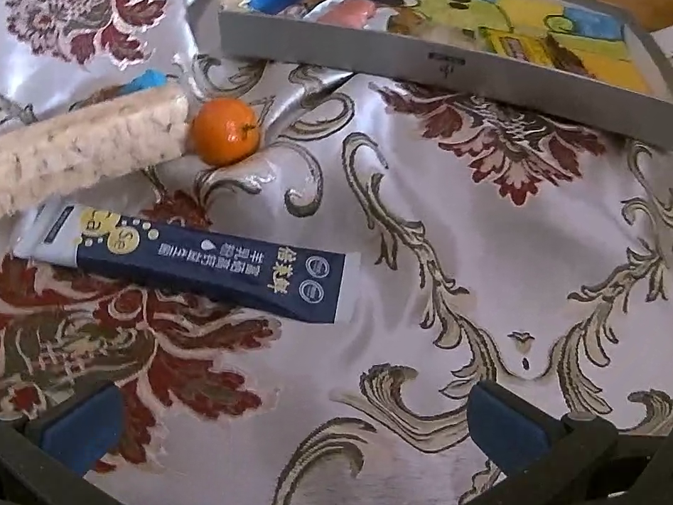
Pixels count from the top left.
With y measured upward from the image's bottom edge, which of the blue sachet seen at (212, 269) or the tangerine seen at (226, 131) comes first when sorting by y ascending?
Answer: the blue sachet
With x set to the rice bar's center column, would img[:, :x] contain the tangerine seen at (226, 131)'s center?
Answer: no
